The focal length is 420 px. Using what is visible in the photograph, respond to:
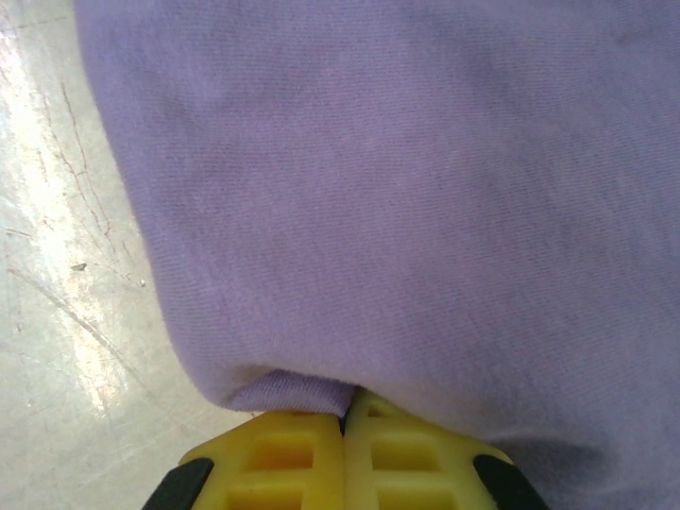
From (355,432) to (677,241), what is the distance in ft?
0.224

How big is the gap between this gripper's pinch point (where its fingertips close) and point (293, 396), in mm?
25

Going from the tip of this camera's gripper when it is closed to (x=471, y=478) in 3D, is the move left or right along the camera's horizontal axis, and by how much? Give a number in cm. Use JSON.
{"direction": "right", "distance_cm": 1.8}

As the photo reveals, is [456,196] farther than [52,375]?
No

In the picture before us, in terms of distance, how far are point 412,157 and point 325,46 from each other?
0.075ft

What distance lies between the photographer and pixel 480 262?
6.7 centimetres

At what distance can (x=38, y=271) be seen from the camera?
0.086 meters

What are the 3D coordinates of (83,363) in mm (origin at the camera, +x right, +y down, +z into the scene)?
(-54, 23, 89)

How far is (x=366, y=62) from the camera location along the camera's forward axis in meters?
0.068

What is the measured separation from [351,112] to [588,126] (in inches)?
1.74

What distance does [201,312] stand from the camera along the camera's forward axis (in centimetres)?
6.3

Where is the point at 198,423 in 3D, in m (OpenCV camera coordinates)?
(-0.031, 0.037, 0.093)

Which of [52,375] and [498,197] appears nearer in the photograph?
[498,197]

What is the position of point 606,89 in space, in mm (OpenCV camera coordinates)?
(51, -31, 78)

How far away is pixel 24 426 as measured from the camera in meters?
0.090

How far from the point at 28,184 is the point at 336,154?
0.065 metres

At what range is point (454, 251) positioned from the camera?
66mm

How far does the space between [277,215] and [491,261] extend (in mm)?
35

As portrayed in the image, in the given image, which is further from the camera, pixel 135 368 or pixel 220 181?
pixel 135 368

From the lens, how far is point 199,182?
2.47 inches

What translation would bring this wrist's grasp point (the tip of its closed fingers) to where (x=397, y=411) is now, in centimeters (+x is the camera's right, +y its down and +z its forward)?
(1.0, -0.5, -1.3)

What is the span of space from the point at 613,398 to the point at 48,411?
0.112 meters

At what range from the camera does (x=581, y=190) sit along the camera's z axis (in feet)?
0.239

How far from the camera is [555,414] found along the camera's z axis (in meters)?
0.069
